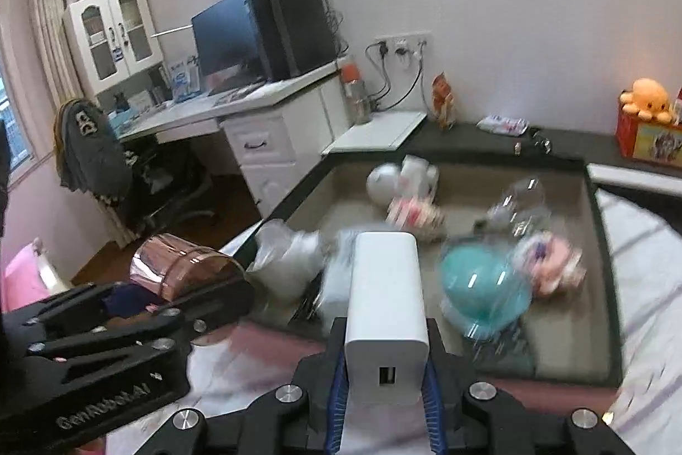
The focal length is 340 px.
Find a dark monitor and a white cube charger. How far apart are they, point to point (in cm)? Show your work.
Dark monitor: pixel (222, 29), depth ≈ 128.9 cm
White cube charger: pixel (386, 333), depth ≈ 9.2 cm
Offset in the image plane ≈ 130.9 cm
Depth offset = 128.9 − 9.2 = 119.7 cm
Total distance = √(offset in the image plane² + depth offset²) = √(130.9² + 119.7²) = 177.4 cm
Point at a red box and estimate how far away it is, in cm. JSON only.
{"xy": [667, 144], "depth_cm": 81.6}
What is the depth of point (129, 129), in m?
1.547
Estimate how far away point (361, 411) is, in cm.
20.3
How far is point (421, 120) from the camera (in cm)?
132.9
